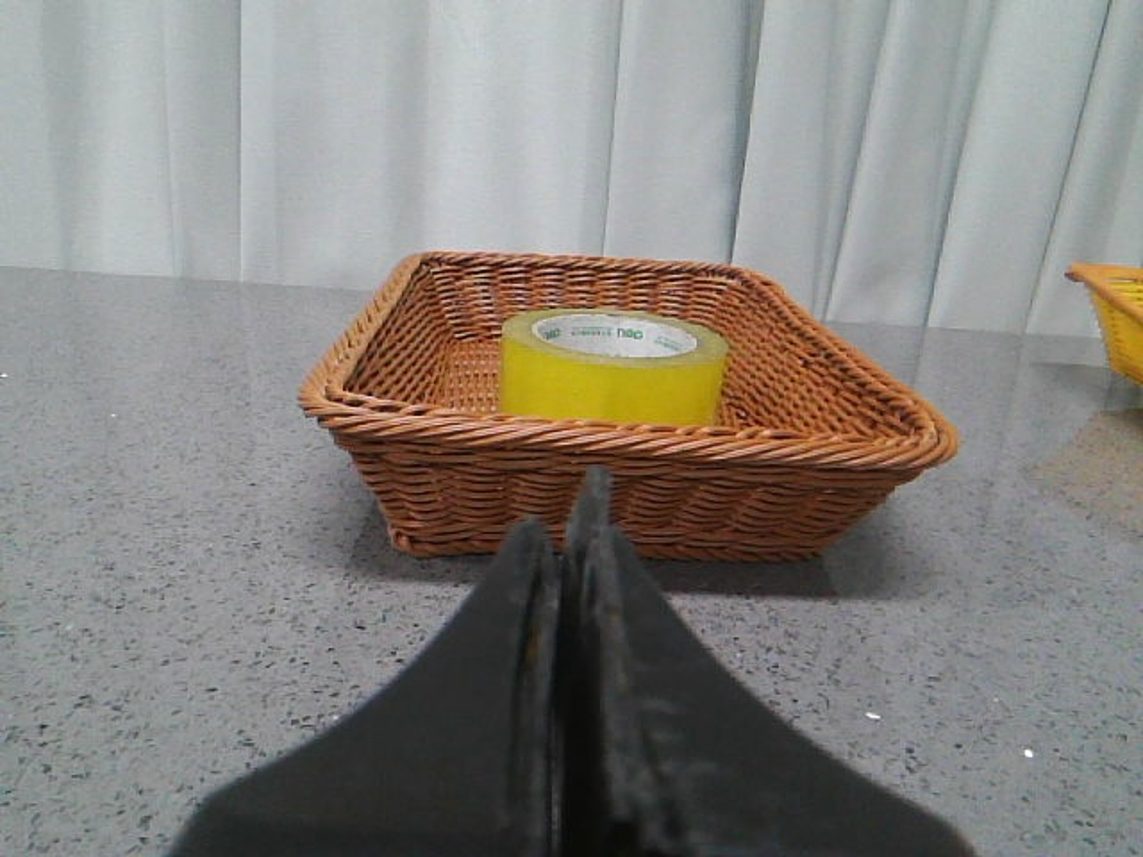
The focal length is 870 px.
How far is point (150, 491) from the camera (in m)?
0.381
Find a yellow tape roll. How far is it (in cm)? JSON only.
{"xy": [581, 365], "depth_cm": 38.3}
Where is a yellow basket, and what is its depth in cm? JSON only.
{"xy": [1113, 284], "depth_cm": 60.0}
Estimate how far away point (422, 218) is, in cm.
76.3
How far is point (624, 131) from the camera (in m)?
0.740
